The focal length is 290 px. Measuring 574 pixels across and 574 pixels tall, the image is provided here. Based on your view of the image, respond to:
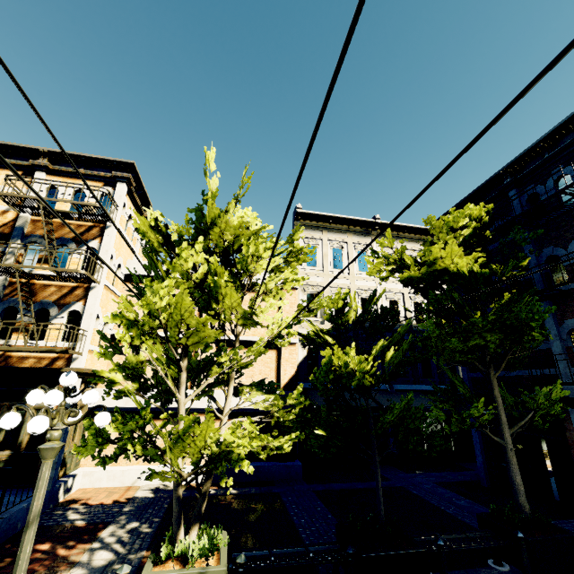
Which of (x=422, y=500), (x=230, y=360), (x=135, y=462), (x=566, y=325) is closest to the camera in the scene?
(x=230, y=360)

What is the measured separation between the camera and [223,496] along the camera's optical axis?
977cm

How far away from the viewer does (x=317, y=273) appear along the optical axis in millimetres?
16422

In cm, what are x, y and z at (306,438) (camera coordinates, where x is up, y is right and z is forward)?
(-722, 92, 1371)

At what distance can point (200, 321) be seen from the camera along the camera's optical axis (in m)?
5.33

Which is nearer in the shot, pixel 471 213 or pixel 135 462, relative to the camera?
pixel 471 213

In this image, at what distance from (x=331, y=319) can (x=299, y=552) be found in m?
4.72

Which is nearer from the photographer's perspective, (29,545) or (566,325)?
(29,545)

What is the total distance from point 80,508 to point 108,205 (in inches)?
419

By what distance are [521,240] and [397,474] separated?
35.6 feet

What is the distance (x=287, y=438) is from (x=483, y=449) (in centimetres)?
1072

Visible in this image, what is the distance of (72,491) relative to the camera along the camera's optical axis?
32.1ft

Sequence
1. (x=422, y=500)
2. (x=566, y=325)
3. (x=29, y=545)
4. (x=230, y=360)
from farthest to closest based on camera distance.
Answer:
(x=422, y=500), (x=566, y=325), (x=230, y=360), (x=29, y=545)

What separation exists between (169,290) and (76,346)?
7.23 meters

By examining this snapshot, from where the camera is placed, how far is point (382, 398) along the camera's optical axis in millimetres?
13945

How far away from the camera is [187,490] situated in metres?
10.2

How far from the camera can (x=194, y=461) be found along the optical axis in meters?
5.27

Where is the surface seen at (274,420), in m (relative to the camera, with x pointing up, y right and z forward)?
(-2.80, -0.25, 6.03)

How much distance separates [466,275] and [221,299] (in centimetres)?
521

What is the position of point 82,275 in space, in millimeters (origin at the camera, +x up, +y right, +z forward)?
(385, -7029, 9844)

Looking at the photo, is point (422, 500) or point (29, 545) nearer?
point (29, 545)

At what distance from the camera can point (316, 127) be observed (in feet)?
5.40

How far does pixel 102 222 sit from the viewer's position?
11406mm
